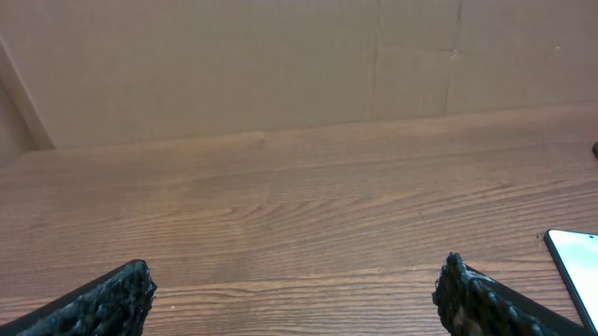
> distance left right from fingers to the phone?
Right: 26.3 cm
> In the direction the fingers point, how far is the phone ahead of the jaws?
15.7 cm
